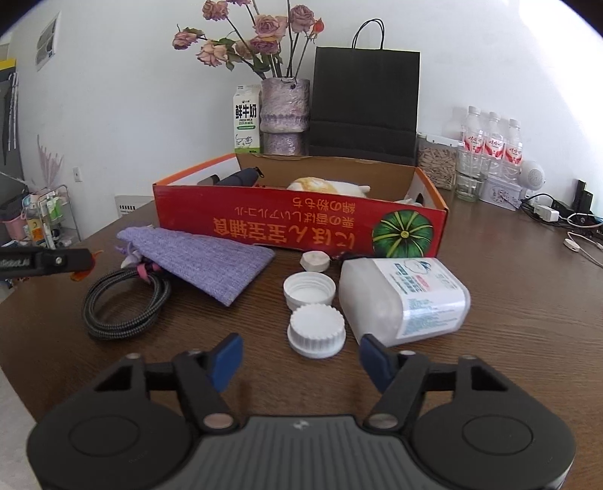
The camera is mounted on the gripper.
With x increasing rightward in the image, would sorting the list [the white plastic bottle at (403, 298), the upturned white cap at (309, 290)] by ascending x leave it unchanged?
no
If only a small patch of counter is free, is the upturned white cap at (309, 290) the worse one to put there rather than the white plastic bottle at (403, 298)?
no
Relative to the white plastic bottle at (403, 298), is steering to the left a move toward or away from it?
away from
